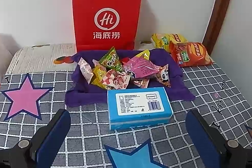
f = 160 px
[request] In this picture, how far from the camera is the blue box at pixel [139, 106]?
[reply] 0.370 metres
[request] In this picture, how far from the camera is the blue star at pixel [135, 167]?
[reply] 0.299 metres
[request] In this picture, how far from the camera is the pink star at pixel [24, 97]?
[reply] 0.403 metres
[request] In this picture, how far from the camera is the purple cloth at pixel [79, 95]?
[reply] 0.403 metres
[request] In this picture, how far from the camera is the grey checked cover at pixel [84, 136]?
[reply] 0.351 metres
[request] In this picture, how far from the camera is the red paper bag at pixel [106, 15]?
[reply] 0.499 metres
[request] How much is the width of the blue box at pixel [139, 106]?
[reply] 0.096 metres
